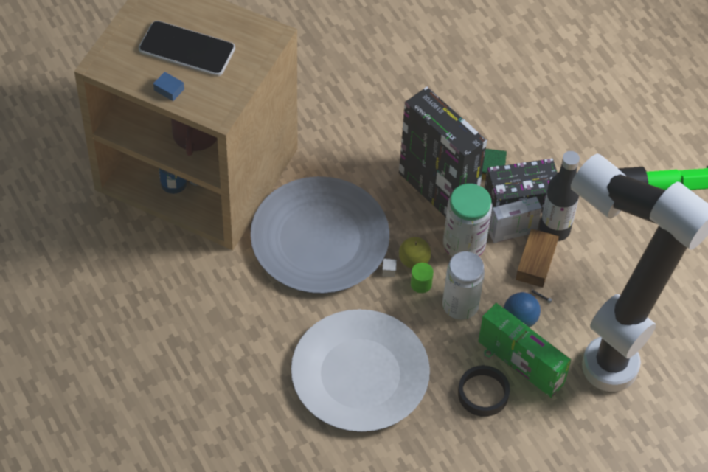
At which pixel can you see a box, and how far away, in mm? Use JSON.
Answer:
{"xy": [514, 220], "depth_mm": 3230}

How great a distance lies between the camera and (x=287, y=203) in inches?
130.01

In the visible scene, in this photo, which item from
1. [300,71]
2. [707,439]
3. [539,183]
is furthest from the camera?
[300,71]

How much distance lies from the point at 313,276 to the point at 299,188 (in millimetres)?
197

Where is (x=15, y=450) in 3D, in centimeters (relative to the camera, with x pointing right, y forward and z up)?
(-59.1, 301.6, -37.5)

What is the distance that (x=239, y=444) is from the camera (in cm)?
303.5

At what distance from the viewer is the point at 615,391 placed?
310.6 cm

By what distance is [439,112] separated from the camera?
3.157 meters

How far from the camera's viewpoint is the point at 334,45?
11.584 ft

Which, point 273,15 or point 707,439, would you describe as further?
point 273,15

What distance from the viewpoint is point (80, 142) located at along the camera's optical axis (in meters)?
3.381

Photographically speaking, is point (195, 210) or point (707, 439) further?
point (195, 210)

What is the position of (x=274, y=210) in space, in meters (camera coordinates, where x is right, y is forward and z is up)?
(-0.151, 3.290, 0.048)

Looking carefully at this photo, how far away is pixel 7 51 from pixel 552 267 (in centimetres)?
118.4

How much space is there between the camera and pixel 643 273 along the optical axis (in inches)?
114.47

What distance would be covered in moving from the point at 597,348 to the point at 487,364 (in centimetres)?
19.8

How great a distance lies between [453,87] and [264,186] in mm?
468

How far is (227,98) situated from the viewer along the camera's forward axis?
2.992 m
